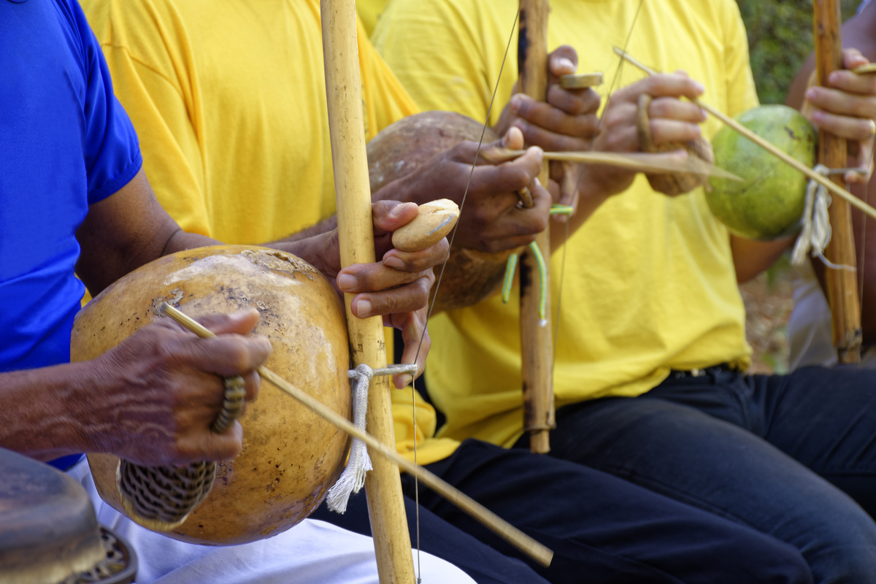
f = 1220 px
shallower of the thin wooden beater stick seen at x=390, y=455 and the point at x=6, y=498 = The point at x=6, y=498.
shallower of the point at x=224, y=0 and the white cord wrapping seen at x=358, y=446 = The white cord wrapping seen at x=358, y=446.
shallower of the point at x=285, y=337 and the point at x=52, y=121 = The point at x=285, y=337.
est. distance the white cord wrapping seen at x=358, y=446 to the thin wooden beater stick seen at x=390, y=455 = 0.07 metres.
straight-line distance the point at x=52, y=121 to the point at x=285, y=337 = 0.35 metres.
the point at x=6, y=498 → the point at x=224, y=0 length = 0.89 metres.
